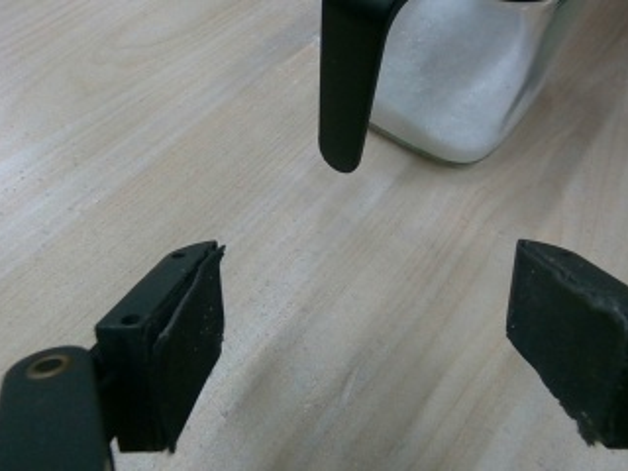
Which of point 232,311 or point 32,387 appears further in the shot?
point 232,311

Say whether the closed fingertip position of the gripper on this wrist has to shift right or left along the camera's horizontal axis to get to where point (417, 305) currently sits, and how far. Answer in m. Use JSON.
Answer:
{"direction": "right", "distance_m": 0.018}

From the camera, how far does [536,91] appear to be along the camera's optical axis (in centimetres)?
18.2

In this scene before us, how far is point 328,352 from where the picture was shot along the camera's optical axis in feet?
0.423

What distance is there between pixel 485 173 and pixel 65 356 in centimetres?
14.6

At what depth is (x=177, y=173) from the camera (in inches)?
6.53

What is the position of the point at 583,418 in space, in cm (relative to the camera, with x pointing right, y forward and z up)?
(4.6, 7.0, -3.2)

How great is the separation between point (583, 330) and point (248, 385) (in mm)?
90

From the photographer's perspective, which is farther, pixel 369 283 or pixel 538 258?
pixel 369 283

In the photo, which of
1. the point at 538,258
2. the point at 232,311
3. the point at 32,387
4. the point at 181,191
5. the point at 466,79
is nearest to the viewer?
the point at 32,387

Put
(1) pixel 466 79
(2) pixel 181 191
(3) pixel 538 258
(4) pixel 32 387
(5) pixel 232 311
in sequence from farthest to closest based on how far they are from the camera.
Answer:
(1) pixel 466 79, (2) pixel 181 191, (5) pixel 232 311, (3) pixel 538 258, (4) pixel 32 387

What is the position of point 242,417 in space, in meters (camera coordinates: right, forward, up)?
(-0.020, 0.121, -0.051)

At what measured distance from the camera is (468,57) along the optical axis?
0.637 ft

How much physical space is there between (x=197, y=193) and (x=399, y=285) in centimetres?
8.1

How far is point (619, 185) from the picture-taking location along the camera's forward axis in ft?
0.511

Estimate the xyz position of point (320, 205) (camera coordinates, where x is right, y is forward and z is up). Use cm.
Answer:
(0.3, 15.6, 1.1)

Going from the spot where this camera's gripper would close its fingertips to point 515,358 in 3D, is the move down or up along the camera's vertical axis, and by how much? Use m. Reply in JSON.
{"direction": "down", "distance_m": 0.030}

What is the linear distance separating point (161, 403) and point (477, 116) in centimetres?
16.1

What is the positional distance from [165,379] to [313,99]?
0.143 m

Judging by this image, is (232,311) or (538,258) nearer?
(538,258)

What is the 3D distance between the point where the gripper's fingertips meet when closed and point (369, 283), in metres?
0.028

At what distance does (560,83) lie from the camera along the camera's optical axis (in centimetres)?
18.4

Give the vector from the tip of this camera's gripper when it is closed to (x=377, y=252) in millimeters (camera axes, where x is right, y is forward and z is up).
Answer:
(7, 33, 2)

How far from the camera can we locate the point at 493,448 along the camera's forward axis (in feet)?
0.373

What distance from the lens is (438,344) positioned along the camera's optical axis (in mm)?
129

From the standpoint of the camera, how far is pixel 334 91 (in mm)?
119

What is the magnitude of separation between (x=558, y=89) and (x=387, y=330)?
13.7 centimetres
